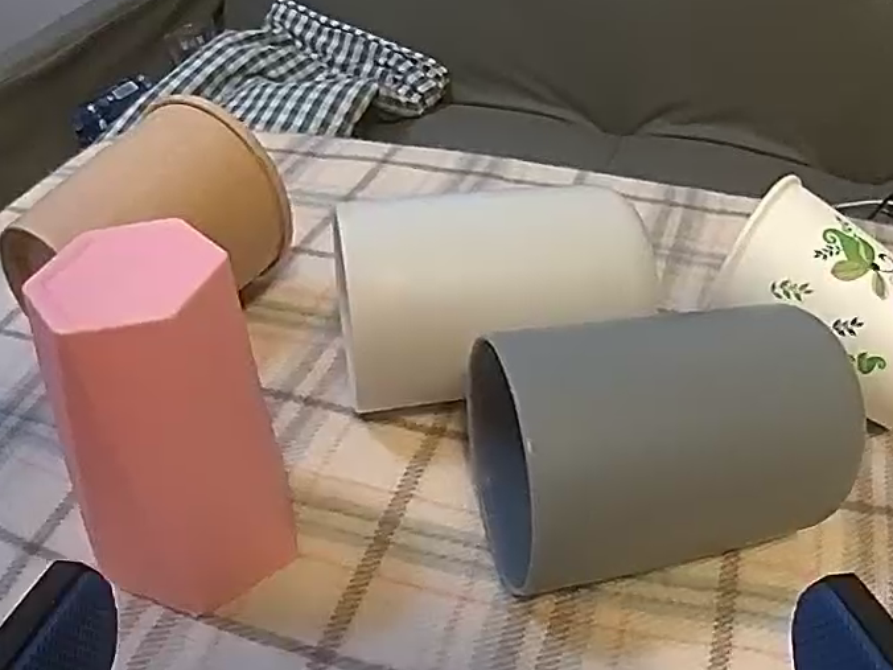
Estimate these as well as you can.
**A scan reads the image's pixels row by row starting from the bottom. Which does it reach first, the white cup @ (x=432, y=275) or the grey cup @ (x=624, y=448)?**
The grey cup

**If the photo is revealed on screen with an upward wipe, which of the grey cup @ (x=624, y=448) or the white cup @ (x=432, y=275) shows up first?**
The grey cup

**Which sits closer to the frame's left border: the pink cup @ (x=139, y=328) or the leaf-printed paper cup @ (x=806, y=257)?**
The pink cup

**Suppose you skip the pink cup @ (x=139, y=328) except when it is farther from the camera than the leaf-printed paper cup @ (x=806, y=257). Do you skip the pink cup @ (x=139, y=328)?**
Yes

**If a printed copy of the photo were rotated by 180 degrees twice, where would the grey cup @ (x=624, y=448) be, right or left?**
Right

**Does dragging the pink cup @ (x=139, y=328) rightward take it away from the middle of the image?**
No

